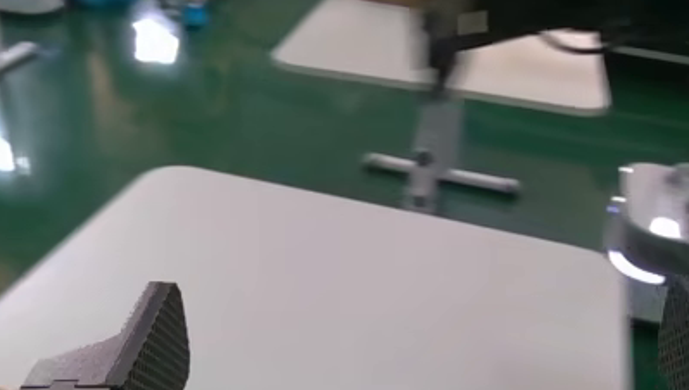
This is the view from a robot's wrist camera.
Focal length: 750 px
Question: What depth does the camera see the spot at x=21, y=126 at in millimeters? Number only.
Answer: 2800

Question: Would the spot at x=301, y=308 be more than 2000 mm from the camera in this shot?
Answer: No.

Question: How far back from the lens is the spot at x=406, y=316 in millimeters? Number only.
Answer: 760

